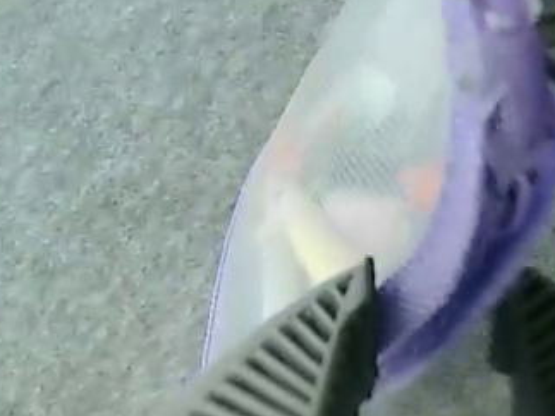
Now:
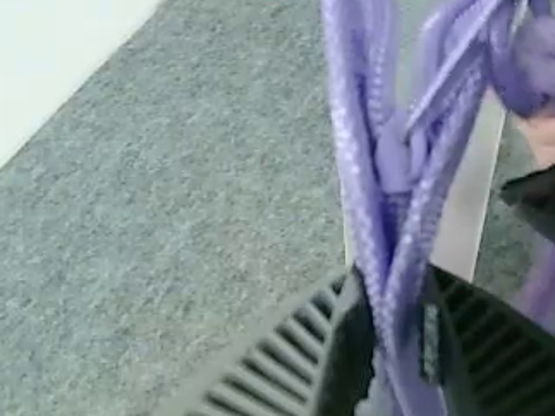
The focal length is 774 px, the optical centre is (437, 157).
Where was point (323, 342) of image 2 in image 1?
on the gripper
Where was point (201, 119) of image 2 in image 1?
out of view
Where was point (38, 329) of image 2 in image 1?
out of view
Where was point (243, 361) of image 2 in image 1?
on the gripper
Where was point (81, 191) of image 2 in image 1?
out of view
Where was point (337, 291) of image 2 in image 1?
on the gripper
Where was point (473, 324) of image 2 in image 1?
on the gripper
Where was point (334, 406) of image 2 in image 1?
on the gripper
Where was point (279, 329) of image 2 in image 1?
on the gripper
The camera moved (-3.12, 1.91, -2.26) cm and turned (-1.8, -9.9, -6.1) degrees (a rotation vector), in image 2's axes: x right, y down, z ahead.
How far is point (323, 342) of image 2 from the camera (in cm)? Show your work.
In image 1: it moves with the camera, so can't triangulate
Estimated depth ≈ 10.6 cm
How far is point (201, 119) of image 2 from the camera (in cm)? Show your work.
In image 1: out of view, so can't triangulate
Estimated depth ≈ 41.9 cm
